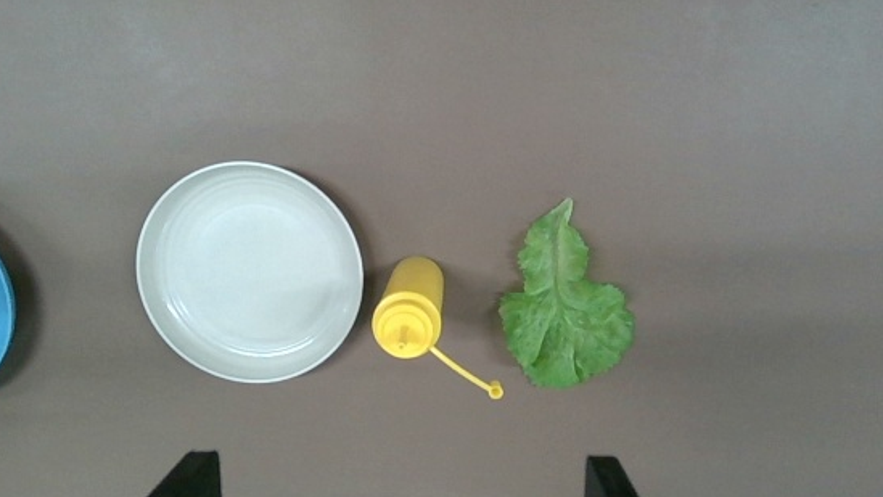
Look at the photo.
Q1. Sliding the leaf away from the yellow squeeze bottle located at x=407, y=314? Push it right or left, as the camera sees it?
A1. right

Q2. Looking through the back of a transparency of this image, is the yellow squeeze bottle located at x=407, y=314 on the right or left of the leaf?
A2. right

